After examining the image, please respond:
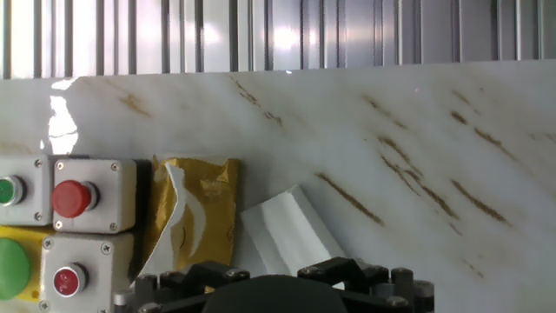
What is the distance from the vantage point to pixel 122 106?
451mm

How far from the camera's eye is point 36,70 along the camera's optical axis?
0.466 meters

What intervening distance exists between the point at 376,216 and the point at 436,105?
132 mm

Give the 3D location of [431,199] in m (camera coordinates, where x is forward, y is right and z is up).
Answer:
(0.412, 0.158, -0.049)

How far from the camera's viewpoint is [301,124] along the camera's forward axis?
1.404 feet

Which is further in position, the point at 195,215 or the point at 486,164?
the point at 486,164

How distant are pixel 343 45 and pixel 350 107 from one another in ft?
0.224

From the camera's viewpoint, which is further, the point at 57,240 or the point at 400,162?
the point at 400,162

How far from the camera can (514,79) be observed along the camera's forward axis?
404 mm

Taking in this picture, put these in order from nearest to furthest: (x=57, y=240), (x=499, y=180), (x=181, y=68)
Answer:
1. (x=57, y=240)
2. (x=499, y=180)
3. (x=181, y=68)

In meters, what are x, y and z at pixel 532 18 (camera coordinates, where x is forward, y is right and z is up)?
(0.404, 0.259, 0.138)

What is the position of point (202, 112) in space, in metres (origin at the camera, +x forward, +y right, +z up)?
(0.440, -0.087, 0.045)

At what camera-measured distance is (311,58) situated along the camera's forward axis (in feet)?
1.410

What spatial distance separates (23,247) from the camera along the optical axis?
0.376 m

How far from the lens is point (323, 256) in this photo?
0.417 meters

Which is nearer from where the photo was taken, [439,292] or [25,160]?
[25,160]

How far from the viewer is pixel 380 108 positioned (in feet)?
1.373

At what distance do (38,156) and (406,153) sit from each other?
370 mm

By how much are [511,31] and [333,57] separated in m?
0.183

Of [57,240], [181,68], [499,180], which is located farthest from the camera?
[181,68]

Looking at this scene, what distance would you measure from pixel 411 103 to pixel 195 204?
245mm

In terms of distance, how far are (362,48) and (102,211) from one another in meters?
0.313

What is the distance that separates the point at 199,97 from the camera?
0.441 metres
